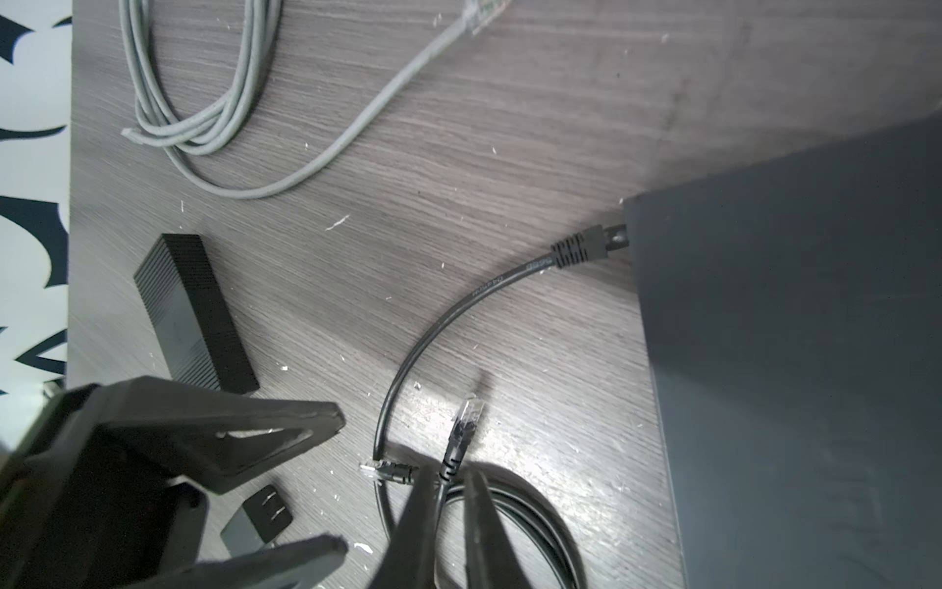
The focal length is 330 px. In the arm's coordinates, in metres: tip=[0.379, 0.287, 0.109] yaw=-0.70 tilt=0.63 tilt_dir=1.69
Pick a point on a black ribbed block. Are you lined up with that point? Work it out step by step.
Black ribbed block: pixel (181, 295)
Spot straight below the gripper: (528, 391)
Gap right in the picture ≈ -0.269 m
Gap up in the picture ≈ 0.043 m
Picture right, in the arm's axes = (cos(yaw), sin(yaw)) = (cos(-0.70), sin(-0.70)) = (0.765, -0.644)
Picture up, in the arm's axes = (-sin(yaw), cos(yaw)) = (0.644, 0.765)
Move = gap right * picture right + gap up * picture up = -0.269 * (0.765, -0.644) + 0.043 * (0.644, 0.765) = (-0.178, 0.206) m
Target = tip + move = (0.379, 0.287) + (-0.178, 0.206) = (0.201, 0.493) m
Distance to move = sqrt((-0.178)^2 + 0.206^2) = 0.272 m
Lined up (within 0.02 m)? 0.272 >= 0.02, so no
